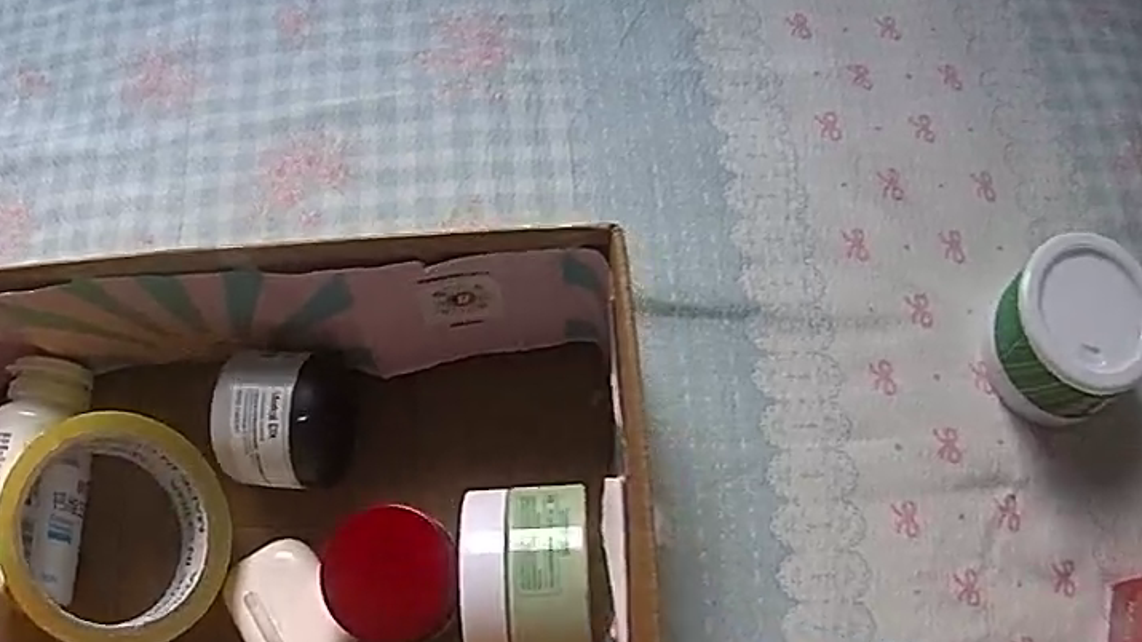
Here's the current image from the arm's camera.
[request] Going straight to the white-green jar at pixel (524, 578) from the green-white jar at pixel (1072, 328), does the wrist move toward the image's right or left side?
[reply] Left.
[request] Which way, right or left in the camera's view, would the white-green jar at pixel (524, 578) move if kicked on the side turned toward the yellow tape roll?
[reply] Right.
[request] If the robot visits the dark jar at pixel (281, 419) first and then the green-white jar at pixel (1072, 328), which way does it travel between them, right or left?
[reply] Right.
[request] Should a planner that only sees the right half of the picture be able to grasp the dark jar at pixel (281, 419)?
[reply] No.
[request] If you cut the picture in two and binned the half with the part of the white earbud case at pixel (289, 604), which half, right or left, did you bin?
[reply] Left.
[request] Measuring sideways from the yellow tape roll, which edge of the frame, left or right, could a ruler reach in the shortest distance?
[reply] Left.
